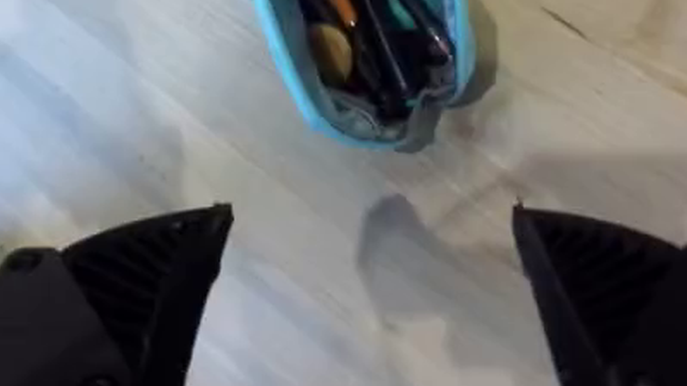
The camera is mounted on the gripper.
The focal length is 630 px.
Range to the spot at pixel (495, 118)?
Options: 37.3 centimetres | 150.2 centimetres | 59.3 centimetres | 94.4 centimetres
37.3 centimetres

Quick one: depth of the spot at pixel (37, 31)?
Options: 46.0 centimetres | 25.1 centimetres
46.0 centimetres

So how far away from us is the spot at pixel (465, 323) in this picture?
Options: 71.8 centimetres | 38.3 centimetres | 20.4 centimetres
38.3 centimetres

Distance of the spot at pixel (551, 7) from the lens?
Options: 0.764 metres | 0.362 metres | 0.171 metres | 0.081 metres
0.362 metres

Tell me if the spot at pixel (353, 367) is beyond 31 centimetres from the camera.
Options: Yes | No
Yes

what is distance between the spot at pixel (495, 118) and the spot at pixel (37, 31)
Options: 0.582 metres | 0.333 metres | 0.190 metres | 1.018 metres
0.333 metres

